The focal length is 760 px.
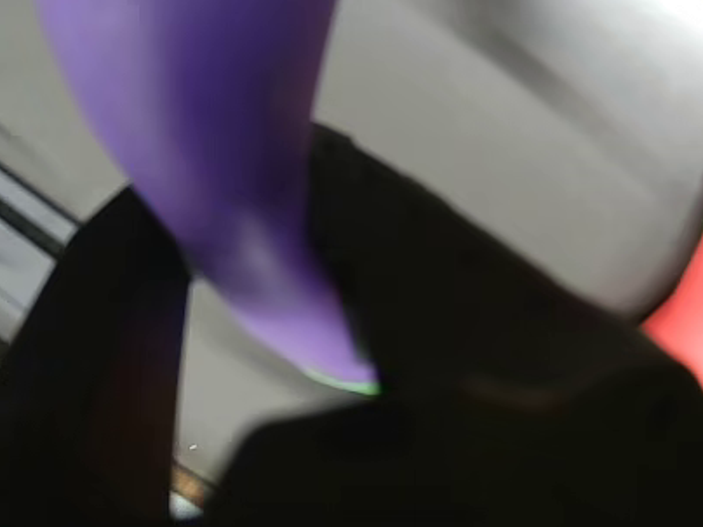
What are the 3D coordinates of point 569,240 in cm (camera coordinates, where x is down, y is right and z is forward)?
(-0.7, 7.2, 23.9)

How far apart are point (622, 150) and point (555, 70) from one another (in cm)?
3.2

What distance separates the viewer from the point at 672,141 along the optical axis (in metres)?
0.195

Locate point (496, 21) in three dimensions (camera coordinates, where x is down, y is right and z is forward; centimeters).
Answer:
(-6.5, 4.0, 19.3)

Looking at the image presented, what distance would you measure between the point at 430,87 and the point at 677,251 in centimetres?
9.4

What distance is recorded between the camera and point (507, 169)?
22.9 centimetres

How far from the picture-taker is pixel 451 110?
0.222 m

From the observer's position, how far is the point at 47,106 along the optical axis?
297 mm

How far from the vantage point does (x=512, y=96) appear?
0.684 feet

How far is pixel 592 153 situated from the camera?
0.211m

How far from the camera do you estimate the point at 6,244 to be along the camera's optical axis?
39.5 cm

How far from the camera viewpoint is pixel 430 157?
0.238 meters

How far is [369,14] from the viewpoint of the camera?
0.684 feet

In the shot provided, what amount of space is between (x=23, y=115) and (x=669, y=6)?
0.881 feet

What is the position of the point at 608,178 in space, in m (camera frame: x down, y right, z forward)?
(-0.025, 0.077, 0.214)

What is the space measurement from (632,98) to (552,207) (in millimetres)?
51

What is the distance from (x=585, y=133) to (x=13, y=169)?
0.890 ft
